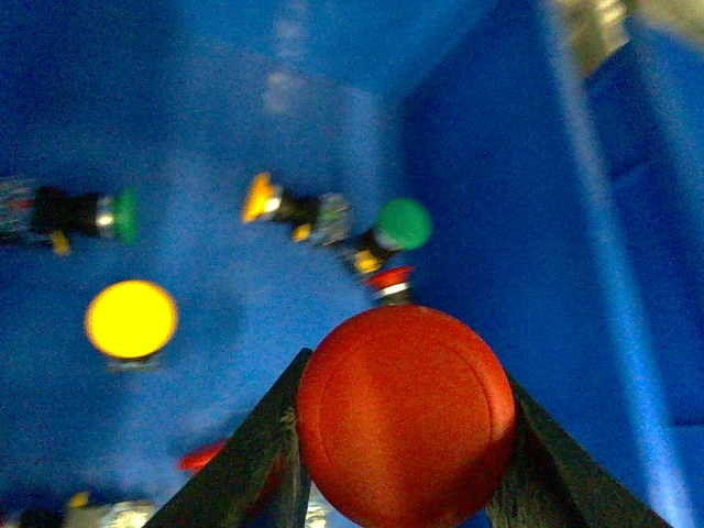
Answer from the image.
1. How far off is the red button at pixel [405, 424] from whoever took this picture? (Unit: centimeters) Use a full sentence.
Seen from the camera, the red button at pixel [405, 424] lies at a depth of 7.4 cm.
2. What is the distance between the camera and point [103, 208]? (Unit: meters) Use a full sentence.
Relative to the camera, point [103, 208] sits at a depth of 0.259 m.
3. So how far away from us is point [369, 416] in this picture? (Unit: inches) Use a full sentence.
The camera sees point [369, 416] at a depth of 2.9 in.
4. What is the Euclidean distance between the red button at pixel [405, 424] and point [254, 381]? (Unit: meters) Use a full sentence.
The distance separating the red button at pixel [405, 424] and point [254, 381] is roughly 0.225 m.
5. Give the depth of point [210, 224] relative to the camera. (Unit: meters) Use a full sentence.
In this image, the depth of point [210, 224] is roughly 0.314 m.
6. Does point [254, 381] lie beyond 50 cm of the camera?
No.
